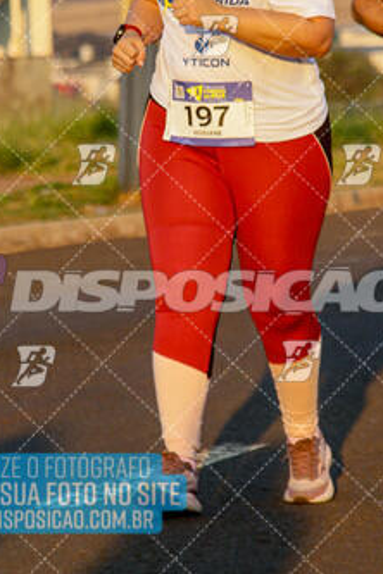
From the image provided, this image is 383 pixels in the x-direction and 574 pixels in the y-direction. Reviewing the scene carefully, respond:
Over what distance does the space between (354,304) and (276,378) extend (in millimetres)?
3973

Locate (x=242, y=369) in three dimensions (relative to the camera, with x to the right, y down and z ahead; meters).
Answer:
(0.22, 0.36, 7.83)

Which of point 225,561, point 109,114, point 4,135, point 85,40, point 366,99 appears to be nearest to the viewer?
point 225,561

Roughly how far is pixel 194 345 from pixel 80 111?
55.4 feet

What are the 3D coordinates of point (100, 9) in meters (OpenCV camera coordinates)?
(-3.51, -10.75, 69.34)

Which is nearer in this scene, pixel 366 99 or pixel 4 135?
pixel 4 135

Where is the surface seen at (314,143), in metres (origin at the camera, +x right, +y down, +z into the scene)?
(0.37, -0.43, 5.45)

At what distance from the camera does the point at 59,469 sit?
6016 mm

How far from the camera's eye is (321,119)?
217 inches

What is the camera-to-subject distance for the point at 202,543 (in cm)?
511

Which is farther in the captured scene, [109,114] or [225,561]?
[109,114]

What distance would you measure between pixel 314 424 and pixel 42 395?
1964 millimetres

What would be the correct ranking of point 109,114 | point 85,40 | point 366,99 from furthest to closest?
point 85,40
point 366,99
point 109,114

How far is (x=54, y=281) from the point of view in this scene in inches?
427

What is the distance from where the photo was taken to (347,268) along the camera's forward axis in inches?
433

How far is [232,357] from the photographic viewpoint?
8118mm

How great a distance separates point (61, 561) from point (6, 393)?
2.46m

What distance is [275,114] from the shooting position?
17.7 ft

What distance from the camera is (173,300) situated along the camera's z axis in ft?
17.9

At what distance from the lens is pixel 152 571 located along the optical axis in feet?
15.8

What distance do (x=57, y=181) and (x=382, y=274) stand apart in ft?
18.0

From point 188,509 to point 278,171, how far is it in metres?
1.05

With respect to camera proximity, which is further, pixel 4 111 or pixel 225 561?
pixel 4 111
